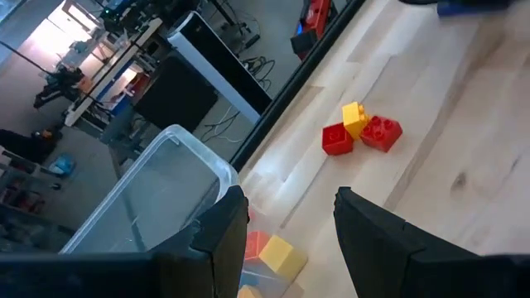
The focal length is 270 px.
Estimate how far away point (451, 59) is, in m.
0.31
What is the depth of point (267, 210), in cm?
35.5
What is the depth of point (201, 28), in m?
1.04
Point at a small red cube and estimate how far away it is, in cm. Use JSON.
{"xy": [337, 140], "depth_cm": 32.4}
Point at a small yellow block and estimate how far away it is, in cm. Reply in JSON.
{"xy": [286, 260], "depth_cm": 27.1}
